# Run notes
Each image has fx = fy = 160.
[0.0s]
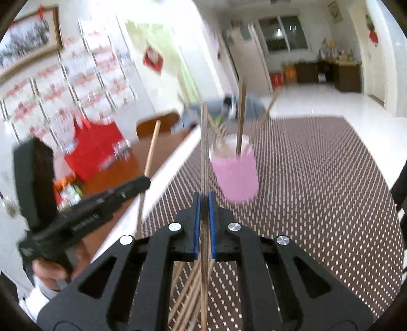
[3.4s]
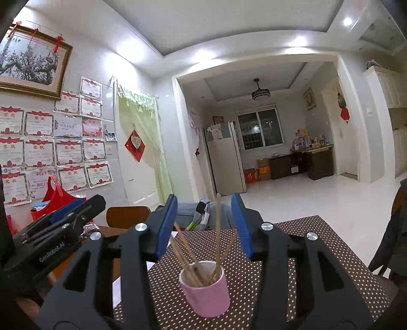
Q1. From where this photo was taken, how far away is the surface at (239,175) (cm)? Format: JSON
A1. {"estimate_cm": 350.5}

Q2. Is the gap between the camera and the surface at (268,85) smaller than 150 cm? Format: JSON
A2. {"estimate": false}

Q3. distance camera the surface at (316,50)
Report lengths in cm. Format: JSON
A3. {"estimate_cm": 163.9}

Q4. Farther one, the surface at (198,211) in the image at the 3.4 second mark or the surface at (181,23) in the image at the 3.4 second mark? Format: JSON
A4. {"estimate": "surface at (181,23) in the image at the 3.4 second mark"}

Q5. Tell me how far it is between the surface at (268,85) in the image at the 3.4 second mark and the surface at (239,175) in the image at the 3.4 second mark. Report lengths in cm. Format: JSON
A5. {"estimate_cm": 251.9}

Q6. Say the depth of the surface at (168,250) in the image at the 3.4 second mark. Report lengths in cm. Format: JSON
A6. {"estimate_cm": 47.4}

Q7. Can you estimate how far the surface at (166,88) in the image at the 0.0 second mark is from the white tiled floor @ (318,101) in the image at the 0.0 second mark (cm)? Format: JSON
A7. {"estimate_cm": 252.9}

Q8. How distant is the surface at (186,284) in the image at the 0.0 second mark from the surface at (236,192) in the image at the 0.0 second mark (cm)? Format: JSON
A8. {"estimate_cm": 18.6}

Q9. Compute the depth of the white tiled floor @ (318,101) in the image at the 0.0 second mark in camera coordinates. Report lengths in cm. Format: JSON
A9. {"estimate_cm": 211.0}

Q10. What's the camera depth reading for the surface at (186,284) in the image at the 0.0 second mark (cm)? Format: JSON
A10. {"estimate_cm": 18.3}

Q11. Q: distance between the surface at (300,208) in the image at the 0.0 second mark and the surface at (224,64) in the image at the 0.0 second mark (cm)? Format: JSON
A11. {"estimate_cm": 271.7}

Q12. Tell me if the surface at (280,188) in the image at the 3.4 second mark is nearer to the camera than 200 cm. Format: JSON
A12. {"estimate": false}

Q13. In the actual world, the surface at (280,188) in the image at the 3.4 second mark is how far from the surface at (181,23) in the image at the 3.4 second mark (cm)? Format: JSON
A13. {"estimate_cm": 339.0}

